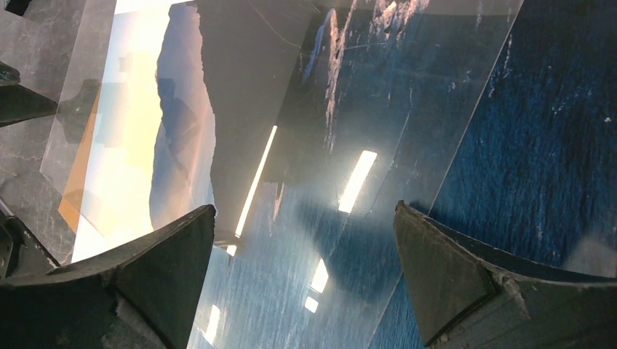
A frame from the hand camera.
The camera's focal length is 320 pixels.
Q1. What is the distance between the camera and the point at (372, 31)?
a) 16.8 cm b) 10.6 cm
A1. a

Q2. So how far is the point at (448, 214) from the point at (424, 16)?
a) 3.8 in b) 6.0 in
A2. a

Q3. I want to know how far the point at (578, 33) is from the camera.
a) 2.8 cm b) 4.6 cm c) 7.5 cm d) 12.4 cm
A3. d

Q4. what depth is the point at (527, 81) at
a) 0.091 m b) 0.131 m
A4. b

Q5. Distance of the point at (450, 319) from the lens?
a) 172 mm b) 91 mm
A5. b

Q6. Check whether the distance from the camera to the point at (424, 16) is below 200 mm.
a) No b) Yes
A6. b

